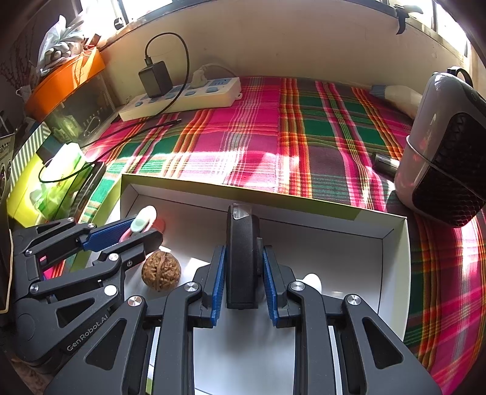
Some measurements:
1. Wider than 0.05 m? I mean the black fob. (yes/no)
no
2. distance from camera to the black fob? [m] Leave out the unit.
0.106
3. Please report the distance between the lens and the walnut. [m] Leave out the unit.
0.110
